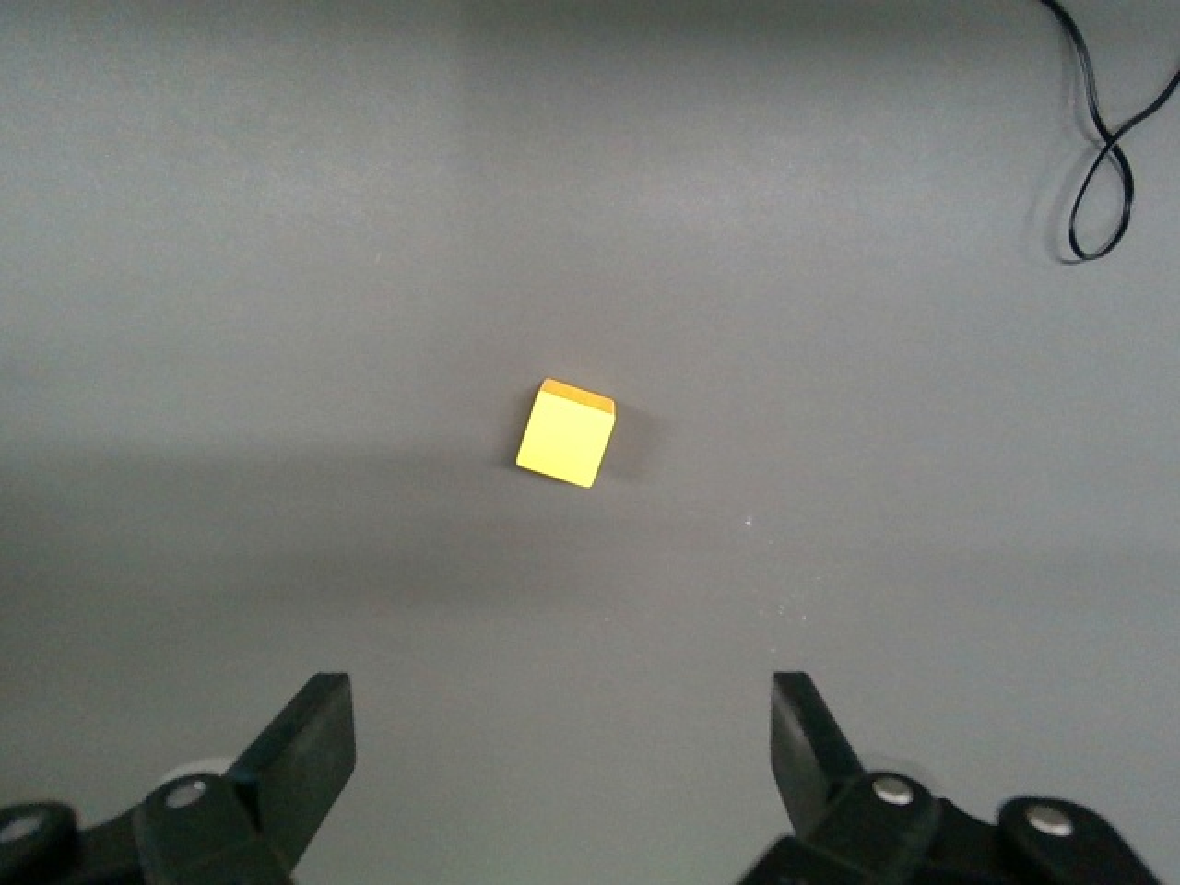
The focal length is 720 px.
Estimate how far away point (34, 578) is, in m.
0.52
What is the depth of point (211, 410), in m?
0.49
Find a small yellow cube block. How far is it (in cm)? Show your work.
Pixel: (572, 423)
Endpoints: (530, 421), (606, 446)
Size in the image = √((606 − 530)² + (446 − 421)²) = 80 px
True size ≈ 4.9 cm
Distance = focal length × true size / size in the image = 720 × 4.9 / 80 = 44.1 cm
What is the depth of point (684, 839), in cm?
58.1
